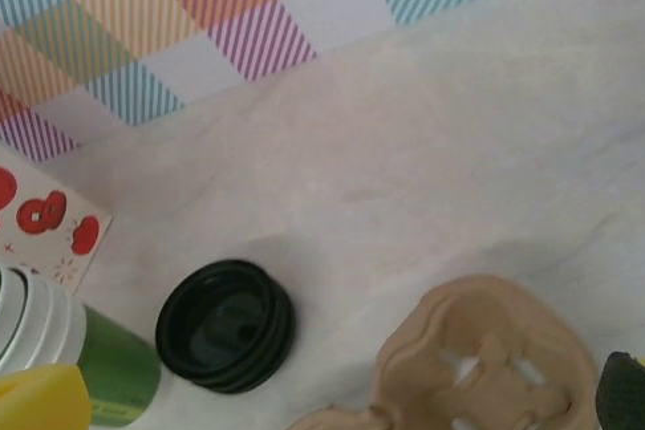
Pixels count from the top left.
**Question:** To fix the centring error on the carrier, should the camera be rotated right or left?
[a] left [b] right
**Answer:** [b] right

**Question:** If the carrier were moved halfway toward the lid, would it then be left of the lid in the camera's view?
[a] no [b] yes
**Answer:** [a] no

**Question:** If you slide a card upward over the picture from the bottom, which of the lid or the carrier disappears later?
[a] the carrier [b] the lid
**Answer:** [b] the lid

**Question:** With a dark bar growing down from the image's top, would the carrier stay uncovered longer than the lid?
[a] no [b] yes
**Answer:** [b] yes

